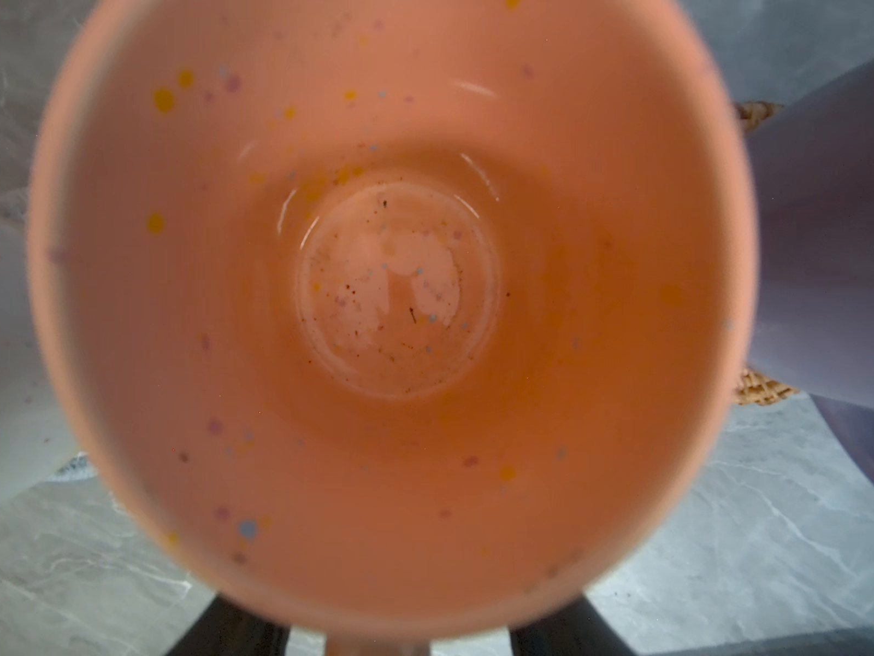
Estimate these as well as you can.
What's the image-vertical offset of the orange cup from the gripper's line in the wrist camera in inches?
up 2 inches

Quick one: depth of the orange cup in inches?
~5 inches

